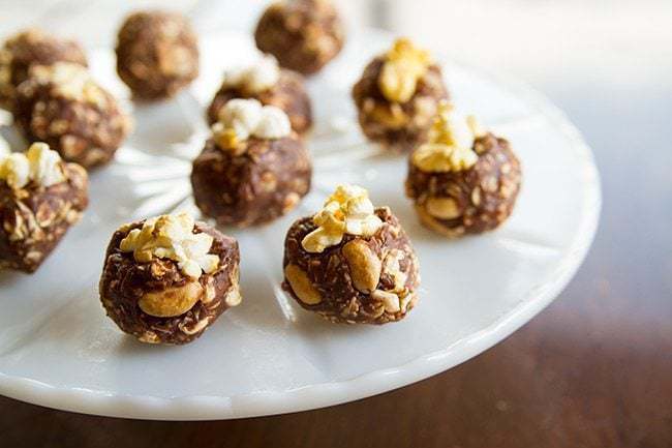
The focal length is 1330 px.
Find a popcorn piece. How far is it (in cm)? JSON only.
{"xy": [173, 244], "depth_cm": 34.1}
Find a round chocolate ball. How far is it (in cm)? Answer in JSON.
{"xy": [168, 289], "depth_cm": 33.7}
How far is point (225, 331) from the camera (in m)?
0.35
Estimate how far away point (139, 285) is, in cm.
33.7
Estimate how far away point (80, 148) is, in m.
0.41
